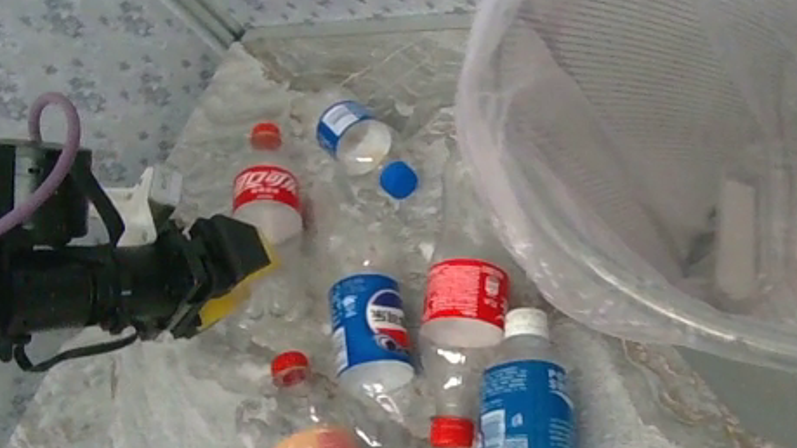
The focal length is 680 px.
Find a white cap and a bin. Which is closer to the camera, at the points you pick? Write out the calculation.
White cap: at (526, 323), depth: about 46.5 cm
Bin: at (625, 52), depth: about 31.5 cm
Comparison: 31.5 < 46.5
Closer: bin
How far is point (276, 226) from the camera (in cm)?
63.8
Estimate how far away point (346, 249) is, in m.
0.631
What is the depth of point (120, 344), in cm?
54.9
